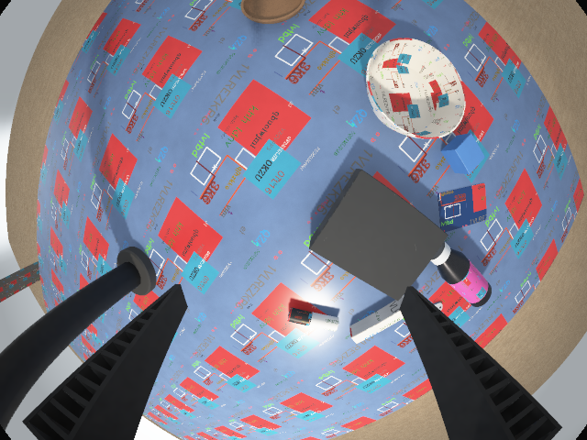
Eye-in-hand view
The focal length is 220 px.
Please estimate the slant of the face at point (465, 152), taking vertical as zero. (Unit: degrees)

90 degrees

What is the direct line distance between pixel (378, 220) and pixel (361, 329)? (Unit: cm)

16.1 centimeters

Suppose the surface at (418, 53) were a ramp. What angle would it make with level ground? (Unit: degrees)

78 degrees

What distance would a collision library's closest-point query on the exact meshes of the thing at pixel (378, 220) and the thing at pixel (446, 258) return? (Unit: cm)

0.5 centimeters

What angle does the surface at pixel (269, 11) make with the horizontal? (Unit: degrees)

0 degrees

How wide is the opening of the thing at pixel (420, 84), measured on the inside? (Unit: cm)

11.1 centimeters

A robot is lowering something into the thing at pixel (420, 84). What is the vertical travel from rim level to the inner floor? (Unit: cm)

4.9 centimeters

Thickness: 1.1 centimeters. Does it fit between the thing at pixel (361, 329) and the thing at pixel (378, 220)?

yep

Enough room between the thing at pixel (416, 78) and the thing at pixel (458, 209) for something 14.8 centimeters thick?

nope

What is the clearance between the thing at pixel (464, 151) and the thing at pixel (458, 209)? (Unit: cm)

2.2 centimeters

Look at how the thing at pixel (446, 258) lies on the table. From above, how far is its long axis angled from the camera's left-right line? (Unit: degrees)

35 degrees

